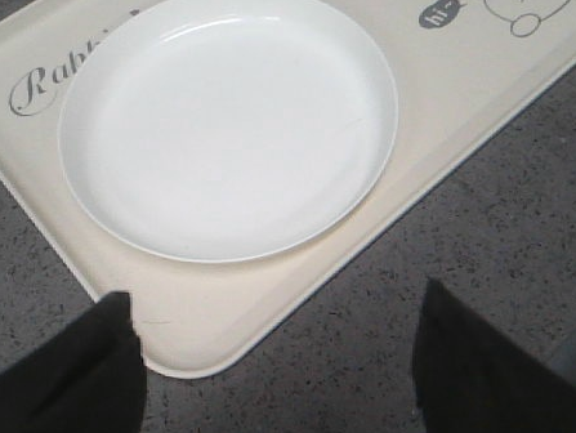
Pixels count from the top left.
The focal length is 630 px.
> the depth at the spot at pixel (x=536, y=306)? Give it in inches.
11.6 in or so.
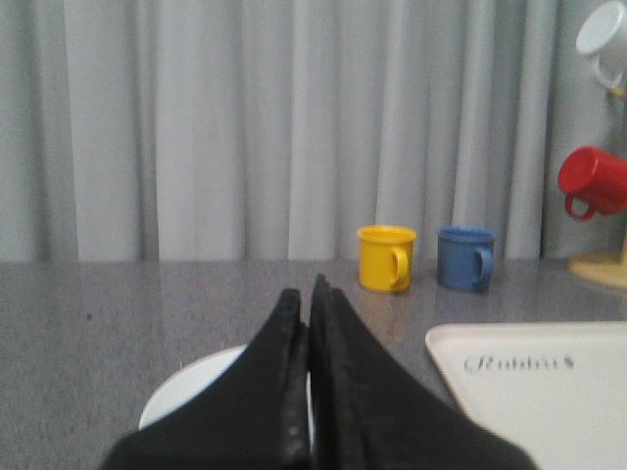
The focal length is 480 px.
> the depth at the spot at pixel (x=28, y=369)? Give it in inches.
16.4 in or so.
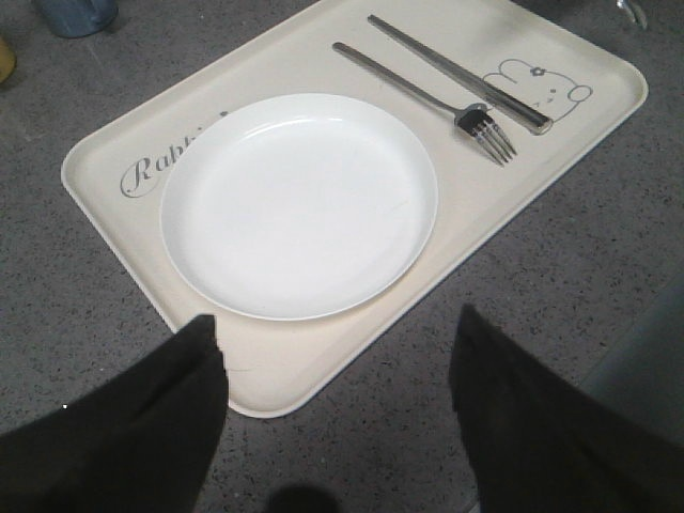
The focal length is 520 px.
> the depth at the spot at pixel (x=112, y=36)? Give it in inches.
19.3 in or so.
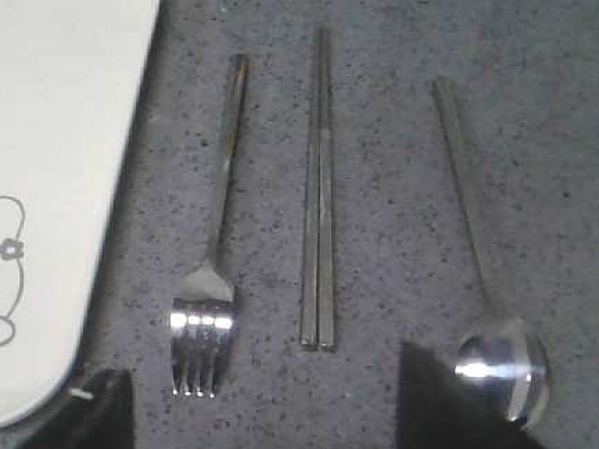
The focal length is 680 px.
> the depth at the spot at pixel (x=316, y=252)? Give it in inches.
11.9 in or so.
